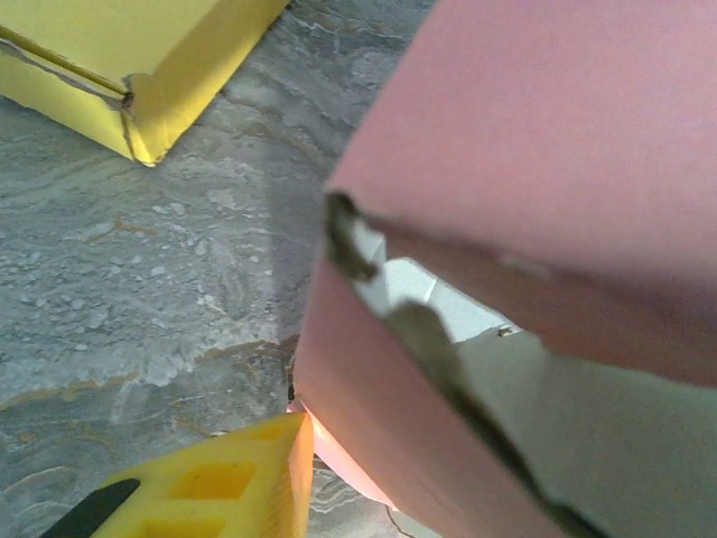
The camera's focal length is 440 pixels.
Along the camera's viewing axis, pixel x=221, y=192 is 16.1cm out.
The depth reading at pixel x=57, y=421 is 12.2cm.
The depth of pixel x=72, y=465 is 11.9cm.
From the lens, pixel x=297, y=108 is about 18.5cm away.
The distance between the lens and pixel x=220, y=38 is 15.8cm.
